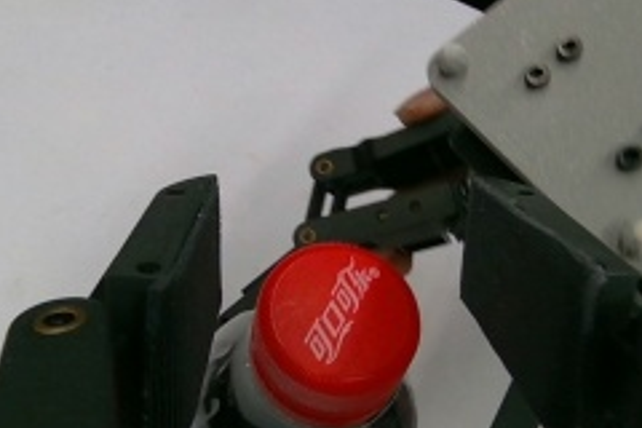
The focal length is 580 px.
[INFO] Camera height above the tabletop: 29.3 centimeters
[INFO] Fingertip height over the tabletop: 19.6 centimeters
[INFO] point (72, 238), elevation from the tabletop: 0.0 centimeters
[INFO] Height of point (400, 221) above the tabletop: 15.5 centimeters
